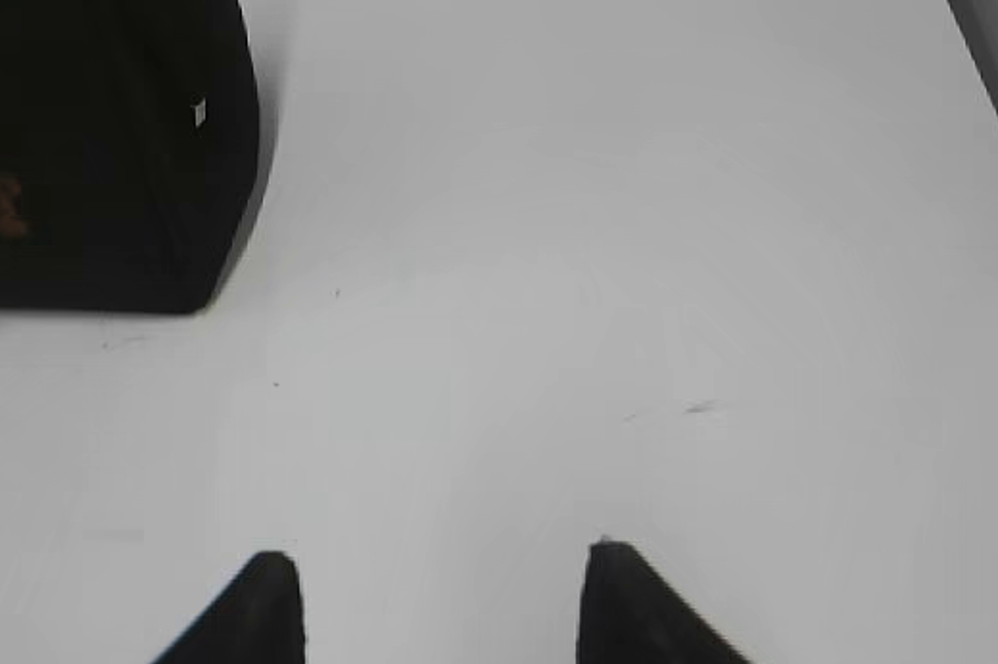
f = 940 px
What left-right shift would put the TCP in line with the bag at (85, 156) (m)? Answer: Looks like 0.134 m to the left.
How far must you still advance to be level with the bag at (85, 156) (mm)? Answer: Something like 280 mm.
